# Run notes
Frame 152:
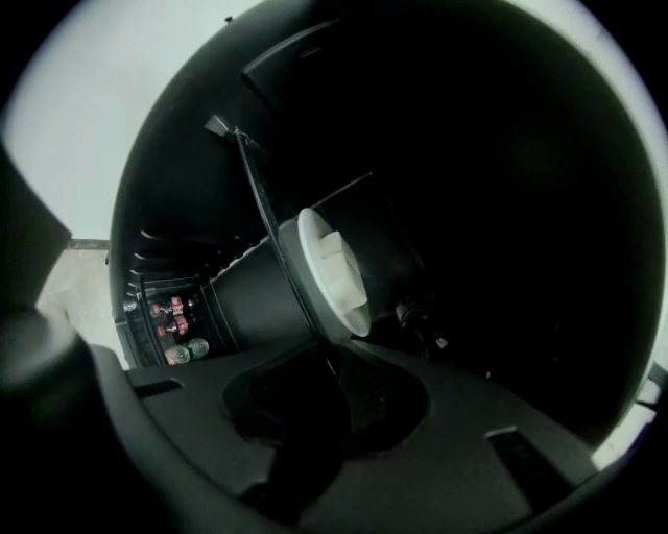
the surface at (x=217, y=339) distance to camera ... 15.3 inches
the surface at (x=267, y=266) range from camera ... 14.3 inches
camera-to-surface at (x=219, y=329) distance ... 15.5 inches
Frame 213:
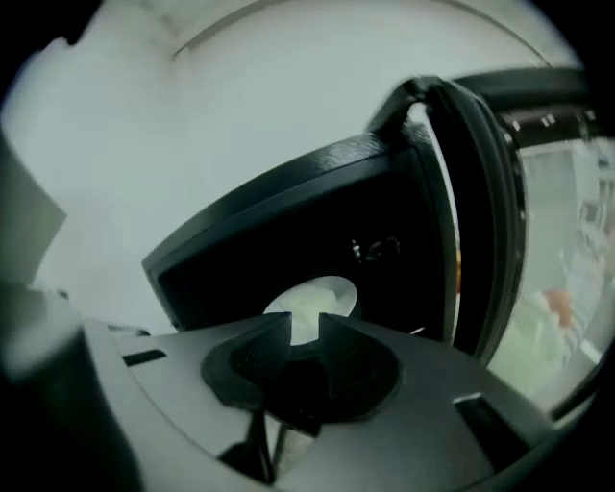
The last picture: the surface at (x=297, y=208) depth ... 4.2 inches
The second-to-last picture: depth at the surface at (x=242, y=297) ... 15.0 inches
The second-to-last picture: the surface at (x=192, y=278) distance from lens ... 14.0 inches
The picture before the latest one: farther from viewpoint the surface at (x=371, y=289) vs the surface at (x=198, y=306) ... the surface at (x=198, y=306)
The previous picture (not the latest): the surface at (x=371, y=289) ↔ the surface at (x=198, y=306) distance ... 21.2 inches
